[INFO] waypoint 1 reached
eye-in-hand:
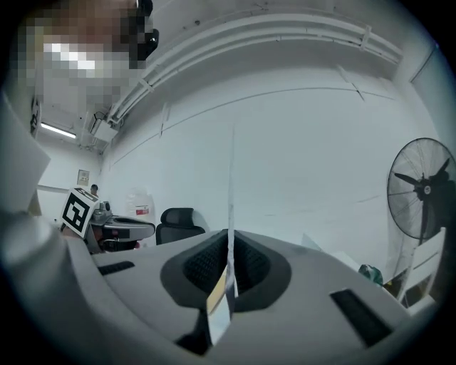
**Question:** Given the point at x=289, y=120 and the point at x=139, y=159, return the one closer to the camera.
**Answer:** The point at x=289, y=120.

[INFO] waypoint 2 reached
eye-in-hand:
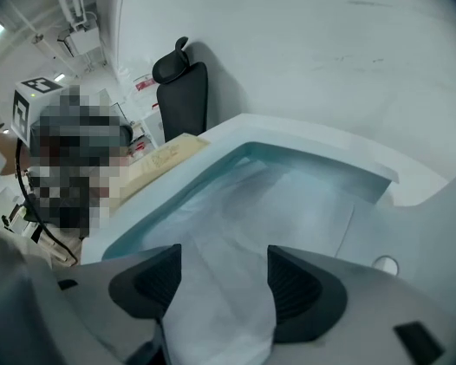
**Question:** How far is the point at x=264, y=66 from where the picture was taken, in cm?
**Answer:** 34.0cm.

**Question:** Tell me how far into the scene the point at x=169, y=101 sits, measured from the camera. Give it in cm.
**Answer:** I'd estimate 66.4cm.

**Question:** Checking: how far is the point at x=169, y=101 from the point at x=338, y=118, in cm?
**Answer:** Roughly 81.6cm in a straight line.

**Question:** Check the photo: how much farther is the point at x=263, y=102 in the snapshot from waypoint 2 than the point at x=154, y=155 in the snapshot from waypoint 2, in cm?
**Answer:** It's 15.8cm deeper.

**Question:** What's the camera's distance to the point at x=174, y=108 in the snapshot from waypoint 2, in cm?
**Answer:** Roughly 65.5cm.

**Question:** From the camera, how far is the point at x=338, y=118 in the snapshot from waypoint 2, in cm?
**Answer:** Around 28.0cm.

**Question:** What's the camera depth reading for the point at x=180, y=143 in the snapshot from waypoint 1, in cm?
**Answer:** Roughly 114.0cm.

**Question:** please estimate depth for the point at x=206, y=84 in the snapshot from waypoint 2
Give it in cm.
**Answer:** The camera is 43.9cm from the point at x=206, y=84 in the snapshot from waypoint 2.

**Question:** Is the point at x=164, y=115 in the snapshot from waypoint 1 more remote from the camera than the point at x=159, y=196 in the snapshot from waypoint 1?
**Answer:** Yes

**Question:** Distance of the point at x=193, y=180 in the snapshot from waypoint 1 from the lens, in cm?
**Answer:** I'd say 100.1cm.

